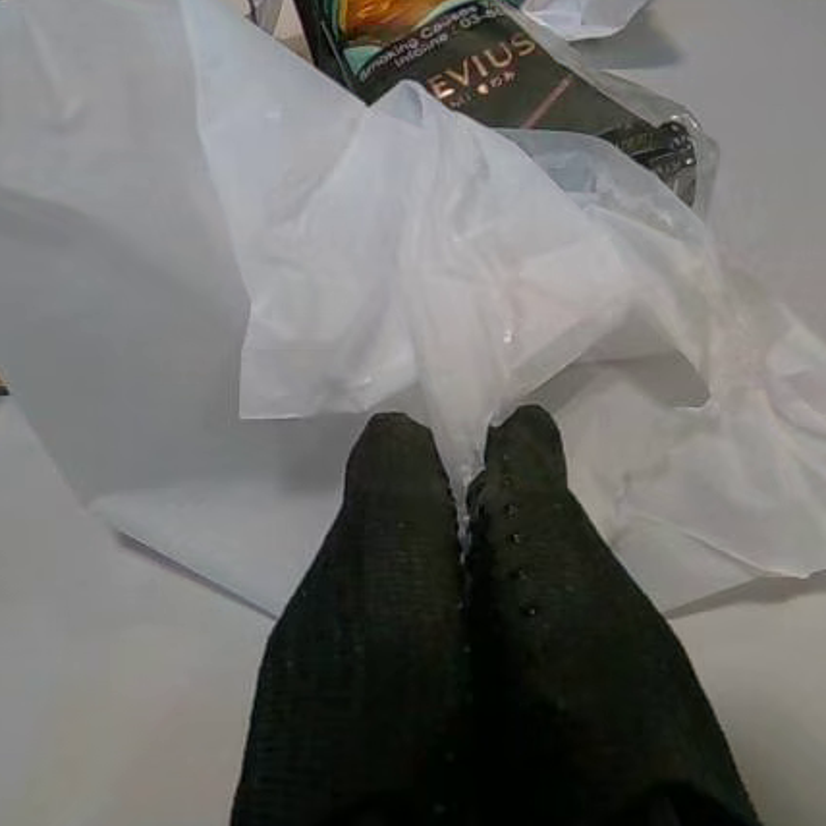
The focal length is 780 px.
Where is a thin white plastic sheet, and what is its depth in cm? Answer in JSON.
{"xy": [174, 230], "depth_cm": 9.7}
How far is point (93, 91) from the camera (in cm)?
9.5
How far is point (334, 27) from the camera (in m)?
0.167
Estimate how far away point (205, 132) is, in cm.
10.0
